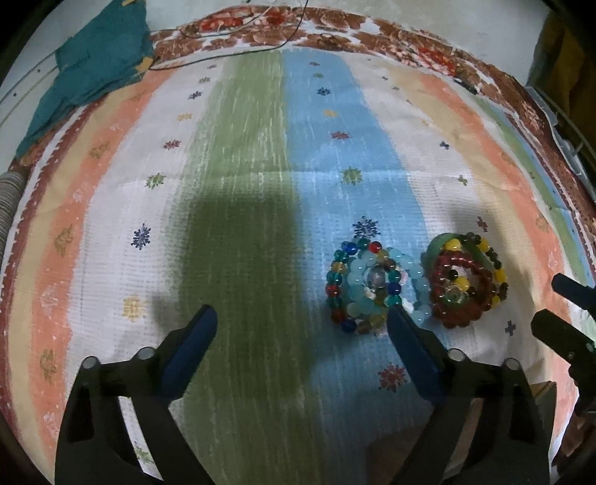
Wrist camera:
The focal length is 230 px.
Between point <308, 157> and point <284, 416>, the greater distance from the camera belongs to point <308, 157>.
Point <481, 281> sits 0.152 metres from the camera.
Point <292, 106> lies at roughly 0.248 metres from the camera.
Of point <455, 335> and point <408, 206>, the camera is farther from point <408, 206>.
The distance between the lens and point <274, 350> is 0.131 metres.
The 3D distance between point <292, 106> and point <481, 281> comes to 0.282 metres.
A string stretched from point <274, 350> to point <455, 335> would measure 0.140 metres.
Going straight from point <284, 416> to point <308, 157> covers 0.213 metres.
